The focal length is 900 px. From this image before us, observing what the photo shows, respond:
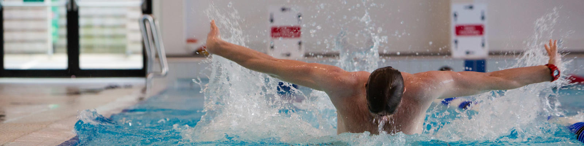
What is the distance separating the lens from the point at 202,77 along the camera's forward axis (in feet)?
63.3

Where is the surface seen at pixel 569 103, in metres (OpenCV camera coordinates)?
(3.22, 0.35, 10.46)

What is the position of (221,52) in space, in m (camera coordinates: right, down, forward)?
(-0.36, -0.10, 4.53)

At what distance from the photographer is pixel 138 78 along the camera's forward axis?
64.6ft

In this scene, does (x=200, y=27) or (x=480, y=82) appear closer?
(x=480, y=82)

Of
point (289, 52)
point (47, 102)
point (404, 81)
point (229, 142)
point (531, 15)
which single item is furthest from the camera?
point (531, 15)

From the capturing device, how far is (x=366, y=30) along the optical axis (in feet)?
57.9

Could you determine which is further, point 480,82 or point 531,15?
point 531,15

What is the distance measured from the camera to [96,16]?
20.7 meters

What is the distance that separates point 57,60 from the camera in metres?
21.0

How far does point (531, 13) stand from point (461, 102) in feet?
40.3

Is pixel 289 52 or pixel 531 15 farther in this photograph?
pixel 531 15

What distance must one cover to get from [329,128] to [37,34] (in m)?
15.8

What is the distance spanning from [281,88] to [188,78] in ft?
35.4

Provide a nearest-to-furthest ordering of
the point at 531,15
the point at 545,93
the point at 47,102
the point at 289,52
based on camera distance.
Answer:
the point at 545,93, the point at 47,102, the point at 289,52, the point at 531,15

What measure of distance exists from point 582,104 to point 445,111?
3.72 meters

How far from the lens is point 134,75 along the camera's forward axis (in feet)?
67.4

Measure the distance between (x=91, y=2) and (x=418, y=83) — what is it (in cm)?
1723

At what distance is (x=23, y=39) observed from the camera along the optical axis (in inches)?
818

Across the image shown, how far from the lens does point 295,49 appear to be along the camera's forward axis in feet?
48.5

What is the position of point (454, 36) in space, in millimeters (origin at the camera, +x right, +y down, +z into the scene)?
(2802, -627, 15602)

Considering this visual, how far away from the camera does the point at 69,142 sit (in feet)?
16.4

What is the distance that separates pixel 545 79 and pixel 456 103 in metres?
4.20
